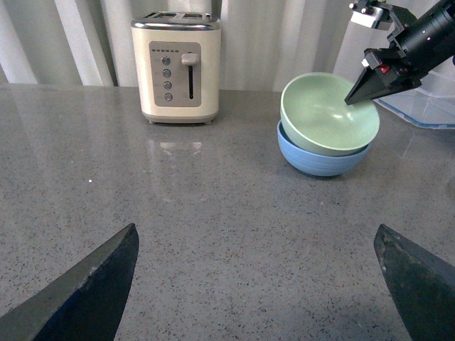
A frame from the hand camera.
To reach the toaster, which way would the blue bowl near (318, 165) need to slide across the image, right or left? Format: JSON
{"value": "left"}
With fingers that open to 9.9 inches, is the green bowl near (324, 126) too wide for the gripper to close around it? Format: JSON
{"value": false}
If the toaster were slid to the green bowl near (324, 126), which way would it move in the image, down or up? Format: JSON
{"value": "down"}
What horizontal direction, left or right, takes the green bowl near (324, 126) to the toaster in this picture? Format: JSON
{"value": "left"}
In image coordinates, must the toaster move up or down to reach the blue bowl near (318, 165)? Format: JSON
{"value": "down"}
